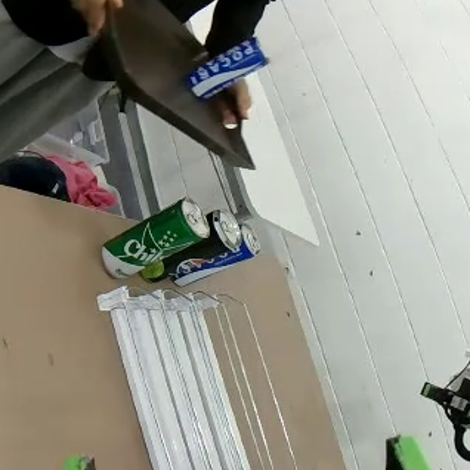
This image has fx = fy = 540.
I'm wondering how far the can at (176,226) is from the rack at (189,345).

20.7 cm.

